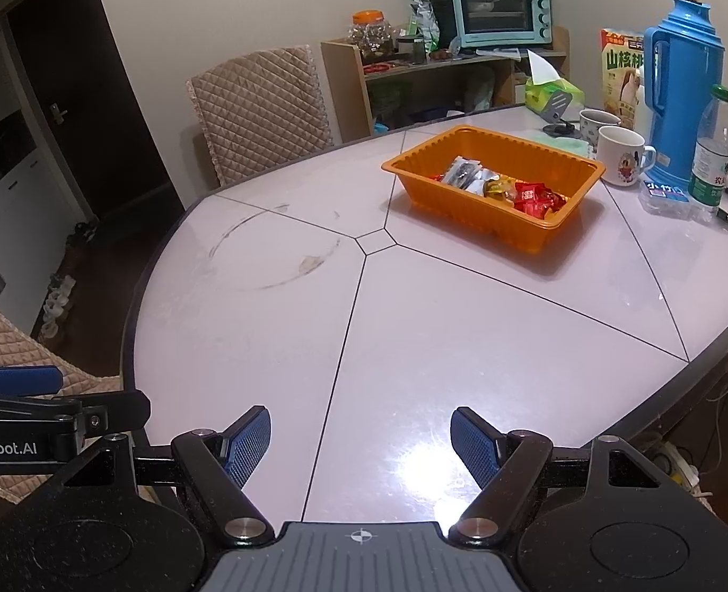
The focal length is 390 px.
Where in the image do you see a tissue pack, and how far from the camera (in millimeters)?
(552, 92), 728 millimeters

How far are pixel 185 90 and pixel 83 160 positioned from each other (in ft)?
6.309

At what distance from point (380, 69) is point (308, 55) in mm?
255

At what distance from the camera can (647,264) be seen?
42.1cm

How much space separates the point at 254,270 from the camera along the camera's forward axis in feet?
1.786

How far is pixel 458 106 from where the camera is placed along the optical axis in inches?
61.12

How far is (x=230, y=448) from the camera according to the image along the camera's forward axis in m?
0.093

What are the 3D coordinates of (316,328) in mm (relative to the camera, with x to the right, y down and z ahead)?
(-54, 36, 444)

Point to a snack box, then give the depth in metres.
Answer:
(622, 69), 0.608 metres

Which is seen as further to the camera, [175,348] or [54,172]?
[54,172]

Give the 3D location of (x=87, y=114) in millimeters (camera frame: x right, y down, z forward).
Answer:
(-2068, -1405, 2208)

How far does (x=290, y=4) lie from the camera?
1190 millimetres

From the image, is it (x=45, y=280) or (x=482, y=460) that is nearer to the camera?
(x=482, y=460)

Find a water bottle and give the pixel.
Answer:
[711, 159]

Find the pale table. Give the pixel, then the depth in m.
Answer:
(441,334), 0.406 m

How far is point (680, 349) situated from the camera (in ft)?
1.068

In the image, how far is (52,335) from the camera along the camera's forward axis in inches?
67.12

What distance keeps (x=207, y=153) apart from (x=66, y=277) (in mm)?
1513

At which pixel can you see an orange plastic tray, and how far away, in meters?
[547, 231], 0.428 meters

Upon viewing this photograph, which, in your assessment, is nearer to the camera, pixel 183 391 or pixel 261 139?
pixel 183 391

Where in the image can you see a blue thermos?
[683,84]

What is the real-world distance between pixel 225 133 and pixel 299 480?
1.234m

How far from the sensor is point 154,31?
3.516 feet
